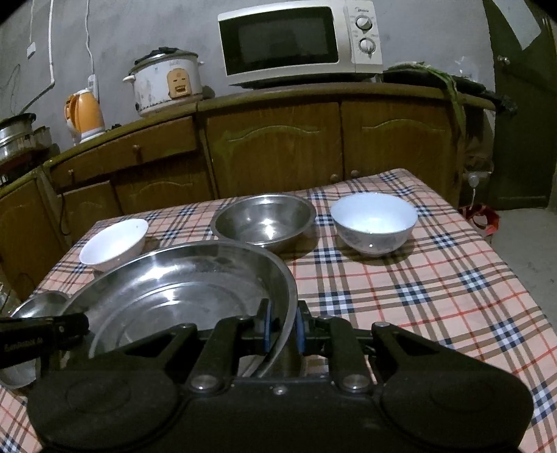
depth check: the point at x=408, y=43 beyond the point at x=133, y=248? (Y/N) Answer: Y.
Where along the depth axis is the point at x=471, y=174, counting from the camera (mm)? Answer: Approximately 610 mm.
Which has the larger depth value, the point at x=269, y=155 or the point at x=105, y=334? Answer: The farther one is the point at x=269, y=155.
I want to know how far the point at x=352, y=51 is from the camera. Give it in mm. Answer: I'd estimate 552 mm.
